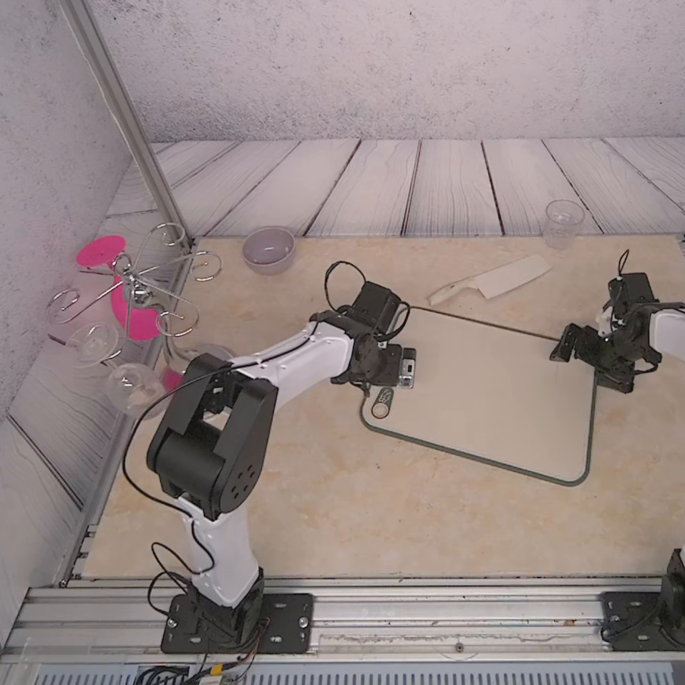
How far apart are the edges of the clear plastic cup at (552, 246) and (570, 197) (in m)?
0.114
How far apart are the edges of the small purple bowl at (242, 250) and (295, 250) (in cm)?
11.4
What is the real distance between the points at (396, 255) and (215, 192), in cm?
41.8
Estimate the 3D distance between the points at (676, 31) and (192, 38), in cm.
82.8
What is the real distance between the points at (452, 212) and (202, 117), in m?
0.551
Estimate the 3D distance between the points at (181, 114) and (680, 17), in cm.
90.8
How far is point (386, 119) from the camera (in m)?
1.049
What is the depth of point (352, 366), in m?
0.712
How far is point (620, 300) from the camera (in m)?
0.844
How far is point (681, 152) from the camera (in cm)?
110.6
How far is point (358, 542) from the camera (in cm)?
81.8
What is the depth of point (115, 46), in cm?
93.5
